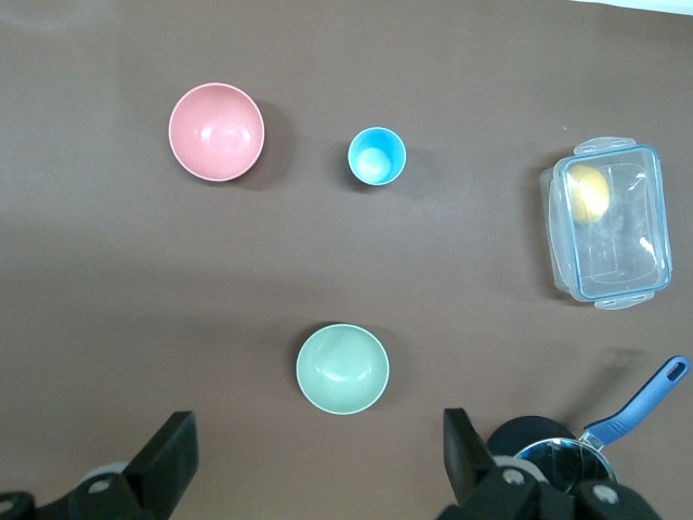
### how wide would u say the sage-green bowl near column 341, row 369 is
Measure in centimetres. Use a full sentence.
The estimated width of the sage-green bowl near column 341, row 369 is 14.0 centimetres.

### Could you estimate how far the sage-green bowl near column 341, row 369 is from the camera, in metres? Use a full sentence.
The z-distance from the camera to the sage-green bowl near column 341, row 369 is 0.653 metres.

